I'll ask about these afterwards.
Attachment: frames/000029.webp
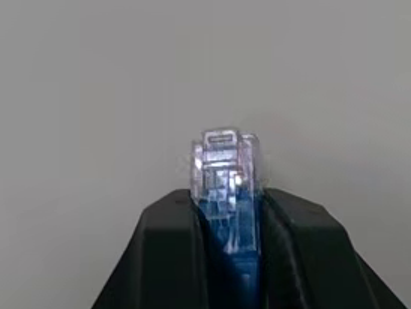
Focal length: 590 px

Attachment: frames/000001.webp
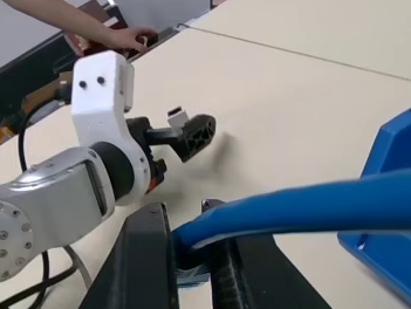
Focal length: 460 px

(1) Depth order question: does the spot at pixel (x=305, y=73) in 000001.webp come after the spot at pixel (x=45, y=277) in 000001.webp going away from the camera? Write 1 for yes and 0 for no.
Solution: 1
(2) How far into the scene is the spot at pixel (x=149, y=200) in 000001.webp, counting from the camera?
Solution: Depth: 39.0 cm.
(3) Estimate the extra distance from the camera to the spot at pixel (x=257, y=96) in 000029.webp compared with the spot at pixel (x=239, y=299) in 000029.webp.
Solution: Looks like 3.3 cm.
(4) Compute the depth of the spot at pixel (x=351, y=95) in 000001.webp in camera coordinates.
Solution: It's 39.3 cm away.
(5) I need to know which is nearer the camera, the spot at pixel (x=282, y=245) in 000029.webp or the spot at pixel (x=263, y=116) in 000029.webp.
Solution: The spot at pixel (x=282, y=245) in 000029.webp, it seems.
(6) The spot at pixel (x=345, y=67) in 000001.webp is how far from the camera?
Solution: That's 43.4 cm.
